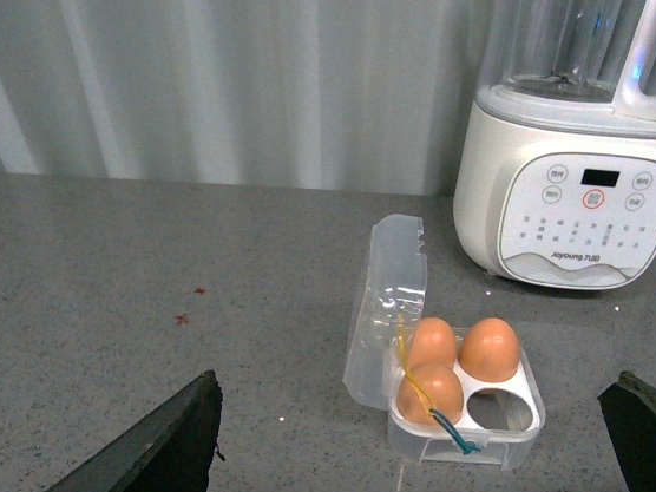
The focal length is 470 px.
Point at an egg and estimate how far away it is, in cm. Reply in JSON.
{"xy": [490, 354], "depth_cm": 31.5}
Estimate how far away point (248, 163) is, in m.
0.70
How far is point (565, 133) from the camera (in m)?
0.40
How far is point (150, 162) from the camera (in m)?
0.70
